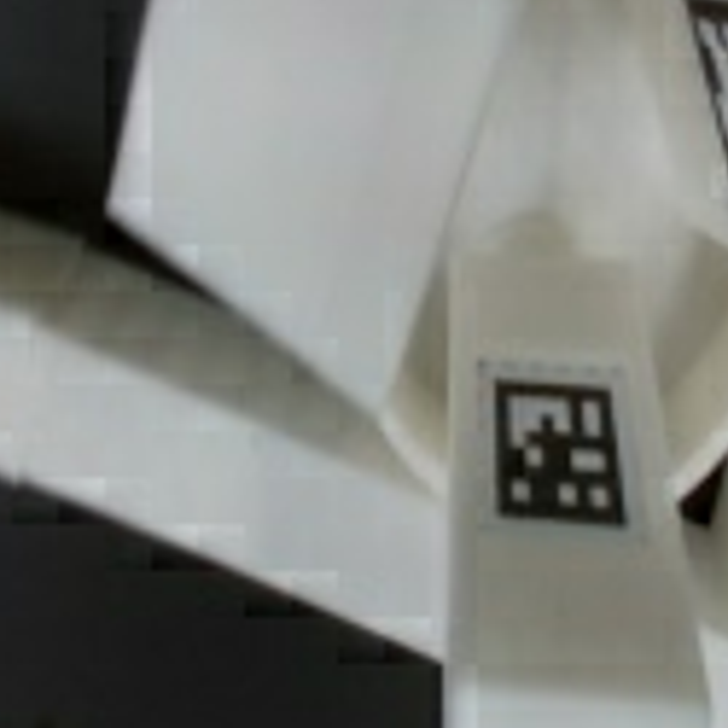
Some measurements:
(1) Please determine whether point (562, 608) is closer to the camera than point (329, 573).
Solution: yes
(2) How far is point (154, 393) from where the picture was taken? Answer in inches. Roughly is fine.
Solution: 7 inches
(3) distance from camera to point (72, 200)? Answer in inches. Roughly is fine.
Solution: 8 inches
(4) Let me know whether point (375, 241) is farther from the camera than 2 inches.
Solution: yes
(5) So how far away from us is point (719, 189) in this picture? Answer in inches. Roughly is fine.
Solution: 6 inches
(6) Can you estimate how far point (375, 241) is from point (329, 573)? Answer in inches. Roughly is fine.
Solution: 4 inches
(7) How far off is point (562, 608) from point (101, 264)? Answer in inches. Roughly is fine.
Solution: 5 inches
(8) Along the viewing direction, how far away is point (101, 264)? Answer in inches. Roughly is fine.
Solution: 8 inches
